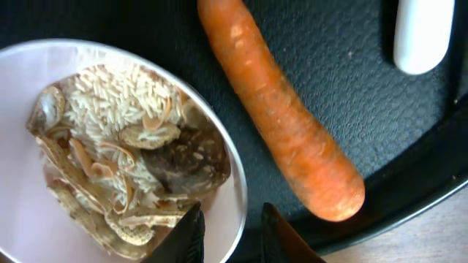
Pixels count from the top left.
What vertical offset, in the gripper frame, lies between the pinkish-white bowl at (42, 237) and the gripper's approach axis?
Shift 2.7 cm down to line up.
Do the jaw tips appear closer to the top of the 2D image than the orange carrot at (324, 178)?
No.
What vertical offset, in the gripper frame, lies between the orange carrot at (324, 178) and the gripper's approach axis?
Shift 0.6 cm up to line up.
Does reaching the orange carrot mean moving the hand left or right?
Right, I think.
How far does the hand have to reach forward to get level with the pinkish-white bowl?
Roughly 1.2 cm.
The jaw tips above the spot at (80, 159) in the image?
No.
